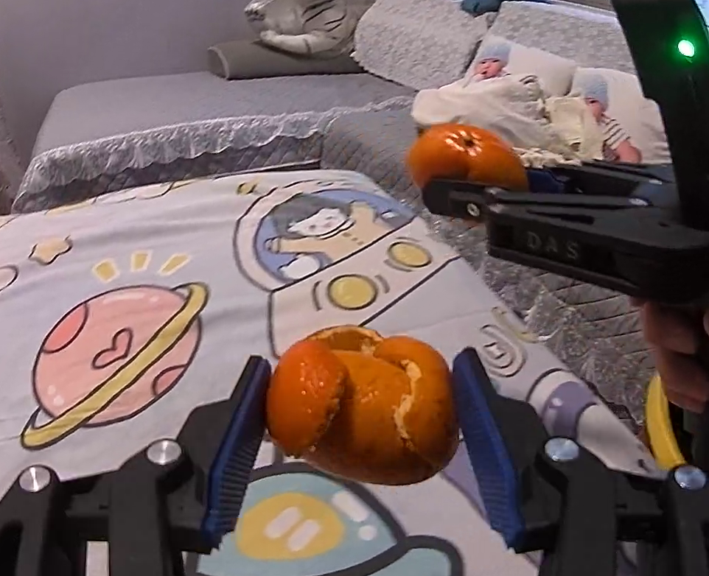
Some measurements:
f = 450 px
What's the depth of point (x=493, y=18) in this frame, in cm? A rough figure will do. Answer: 151 centimeters
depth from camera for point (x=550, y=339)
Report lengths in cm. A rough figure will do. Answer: 85 centimeters
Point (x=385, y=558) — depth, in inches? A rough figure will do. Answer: 9 inches
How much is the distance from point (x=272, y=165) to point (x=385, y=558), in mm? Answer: 1291 millimeters
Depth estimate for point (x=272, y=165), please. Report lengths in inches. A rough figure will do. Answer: 54 inches
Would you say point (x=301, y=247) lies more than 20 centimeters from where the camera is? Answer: Yes
